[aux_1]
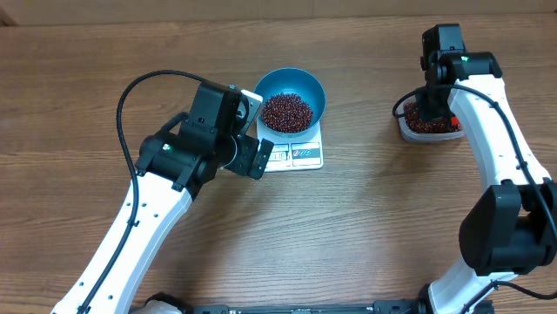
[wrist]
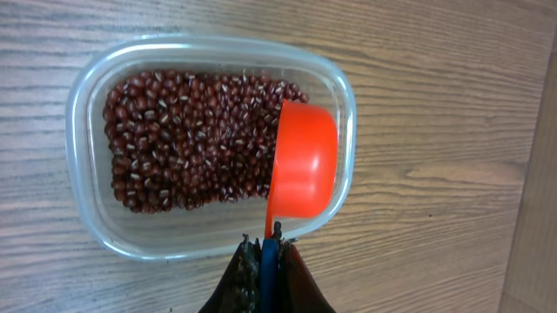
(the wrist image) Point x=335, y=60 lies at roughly 25.5 cm from the camera.
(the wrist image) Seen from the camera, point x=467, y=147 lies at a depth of 35.7 cm.
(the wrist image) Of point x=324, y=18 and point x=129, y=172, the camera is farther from point x=324, y=18.
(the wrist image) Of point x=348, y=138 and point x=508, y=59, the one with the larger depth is point x=508, y=59.
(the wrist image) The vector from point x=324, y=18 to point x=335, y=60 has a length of 3.7 cm.
